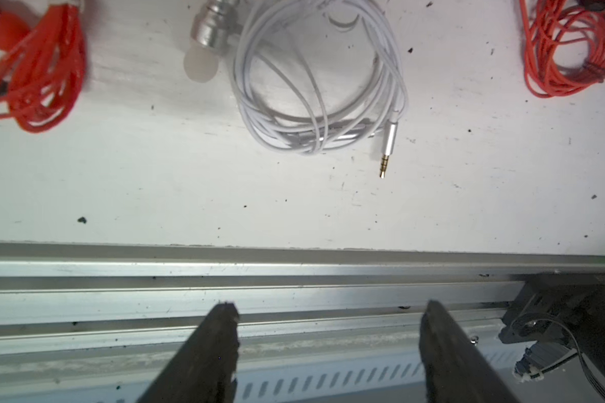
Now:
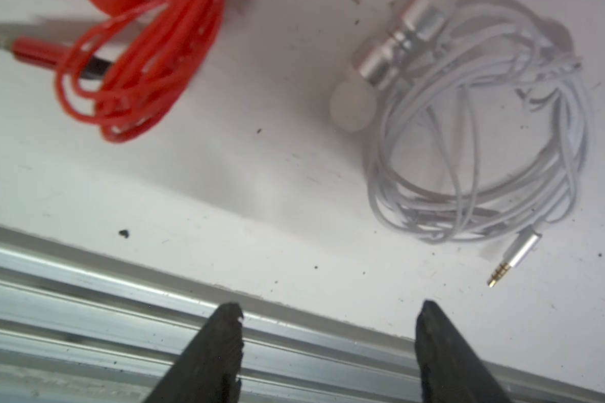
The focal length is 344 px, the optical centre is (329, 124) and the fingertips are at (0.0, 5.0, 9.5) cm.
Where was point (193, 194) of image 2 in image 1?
[122, 171]
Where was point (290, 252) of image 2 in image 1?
[218, 199]
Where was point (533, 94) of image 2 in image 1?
[340, 20]
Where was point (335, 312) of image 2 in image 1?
[279, 242]
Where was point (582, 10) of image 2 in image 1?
out of view
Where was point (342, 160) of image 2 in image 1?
[225, 112]
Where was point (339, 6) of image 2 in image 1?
[171, 0]
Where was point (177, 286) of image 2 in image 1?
[141, 255]
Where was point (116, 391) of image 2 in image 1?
[125, 363]
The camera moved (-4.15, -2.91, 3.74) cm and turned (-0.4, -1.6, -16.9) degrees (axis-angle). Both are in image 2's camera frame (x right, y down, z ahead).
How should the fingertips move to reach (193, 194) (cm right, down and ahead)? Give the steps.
In image 1: (122, 171)
Lens distortion: small
Without the rotation = (122, 171) rotated by (0.4, 1.6, 16.9) degrees = (131, 108)
Parallax in y = 108 - 194 = -86 px
Pixels from centre = 108 - 124 = -16 px
Depth = (focal length · move down - pixels from centre · move ahead) / parallax = (344 · (-2.91) - (-16) · 3.74) / (-86) = (-1001.04 - (-59.84)) / (-86) = -941.2 / (-86) = 10.9 cm
Right of the camera = (x - centre x) · depth / focal length = (193 - 329) · 10.9 / 344 = -4.3 cm
Down from the camera = (y - centre y) · depth / focal length = (194 - 124) · 10.9 / 344 = 2.2 cm
Offset = (right, down, depth) - fingertips = (-4.3, 2.2, 10.9) - (0.0, 5.0, 9.5) = (-4.3, -2.8, 1.4) cm
Would closing now pinch that exact spot? no
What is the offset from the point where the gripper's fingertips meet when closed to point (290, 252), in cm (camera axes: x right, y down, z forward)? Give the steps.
In image 1: (218, 199)
Lens distortion: small
Without the rotation = (218, 199) rotated by (0.4, 1.6, 16.9) degrees = (212, 162)
Parallax in y = 162 - 252 = -90 px
Pixels from centre = 162 - 124 = 38 px
Depth = (focal length · move down - pixels from centre · move ahead) / parallax = (344 · (-2.91) - 38 · 3.74) / (-90) = (-1001.04 - 142.12) / (-90) = -1143.16 / (-90) = 12.7 cm
Right of the camera ≈ -1.5 cm
Down from the camera ≈ 4.4 cm
Offset = (right, down, depth) - fingertips = (-1.5, 4.4, 12.7) - (0.0, 5.0, 9.5) = (-1.5, -0.6, 3.2) cm
Would closing now pinch that exact spot? no
